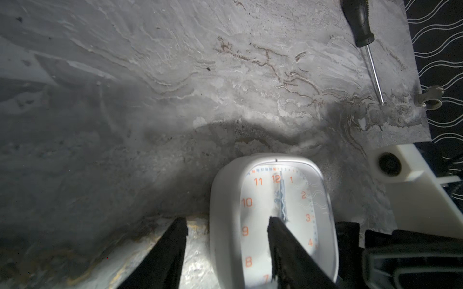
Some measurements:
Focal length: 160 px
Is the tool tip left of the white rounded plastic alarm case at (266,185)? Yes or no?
yes
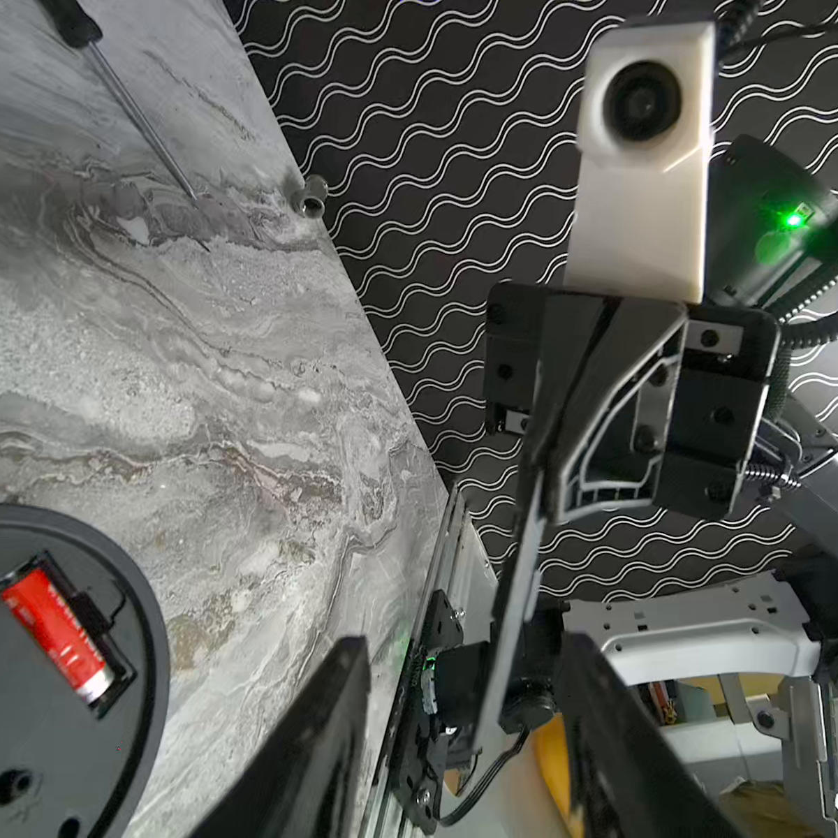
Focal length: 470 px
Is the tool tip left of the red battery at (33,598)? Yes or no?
no
